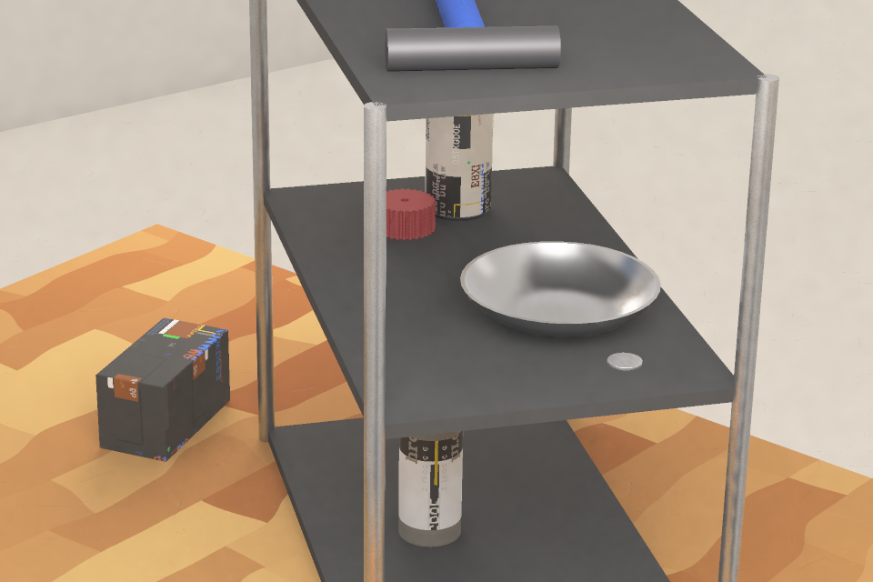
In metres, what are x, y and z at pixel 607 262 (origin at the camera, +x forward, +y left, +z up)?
(1.641, -0.126, 0.021)

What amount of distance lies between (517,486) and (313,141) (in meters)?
3.393

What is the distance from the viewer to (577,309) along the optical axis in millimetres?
1605

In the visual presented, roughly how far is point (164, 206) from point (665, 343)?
130.41 inches

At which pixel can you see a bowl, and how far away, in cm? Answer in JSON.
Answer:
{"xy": [560, 287], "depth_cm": 163.8}

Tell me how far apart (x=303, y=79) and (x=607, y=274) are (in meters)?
3.978

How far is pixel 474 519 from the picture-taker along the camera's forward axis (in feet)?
5.821

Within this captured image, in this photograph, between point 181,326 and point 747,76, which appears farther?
point 181,326

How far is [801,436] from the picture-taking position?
3.871 metres

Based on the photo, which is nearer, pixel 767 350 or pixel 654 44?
pixel 654 44

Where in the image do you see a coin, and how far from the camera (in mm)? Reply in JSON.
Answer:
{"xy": [625, 361], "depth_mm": 1534}

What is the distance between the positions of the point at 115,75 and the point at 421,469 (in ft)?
12.317

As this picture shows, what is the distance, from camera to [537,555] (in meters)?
1.726

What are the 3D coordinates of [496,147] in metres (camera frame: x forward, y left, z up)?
(5.137, -0.140, 0.332)

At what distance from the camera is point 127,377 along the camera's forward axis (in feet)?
6.104

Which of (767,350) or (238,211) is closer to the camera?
(767,350)

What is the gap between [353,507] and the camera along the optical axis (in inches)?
70.42

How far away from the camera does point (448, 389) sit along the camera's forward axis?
58.89 inches

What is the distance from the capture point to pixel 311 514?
177.9 centimetres
